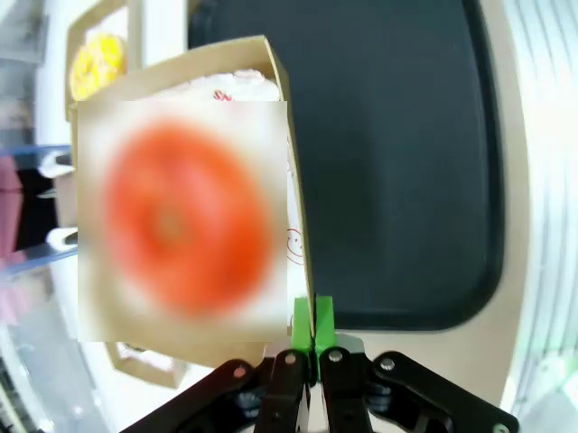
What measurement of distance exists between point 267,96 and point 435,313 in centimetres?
23.5

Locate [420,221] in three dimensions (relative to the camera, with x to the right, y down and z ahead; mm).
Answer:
(110, 0, 259)

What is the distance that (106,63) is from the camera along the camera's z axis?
0.304 m

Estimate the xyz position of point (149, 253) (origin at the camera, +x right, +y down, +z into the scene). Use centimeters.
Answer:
(-6.9, 1.6, 15.1)

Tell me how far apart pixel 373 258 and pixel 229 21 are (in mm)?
269

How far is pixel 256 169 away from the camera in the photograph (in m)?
0.132

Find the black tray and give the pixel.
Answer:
(406,153)

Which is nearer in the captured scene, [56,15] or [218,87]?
[218,87]

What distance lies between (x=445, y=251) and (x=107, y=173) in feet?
0.834

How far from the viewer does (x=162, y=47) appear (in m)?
0.309

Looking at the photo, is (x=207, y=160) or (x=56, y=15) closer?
(x=207, y=160)

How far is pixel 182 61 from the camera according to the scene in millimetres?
133

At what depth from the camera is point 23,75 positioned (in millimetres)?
365

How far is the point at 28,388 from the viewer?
0.901 ft

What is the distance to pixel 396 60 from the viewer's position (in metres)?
0.242

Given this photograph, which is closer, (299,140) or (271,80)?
(271,80)

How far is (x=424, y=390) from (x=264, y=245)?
8.5cm

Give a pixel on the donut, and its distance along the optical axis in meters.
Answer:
(185, 219), 0.143 meters

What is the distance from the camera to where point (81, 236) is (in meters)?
0.157
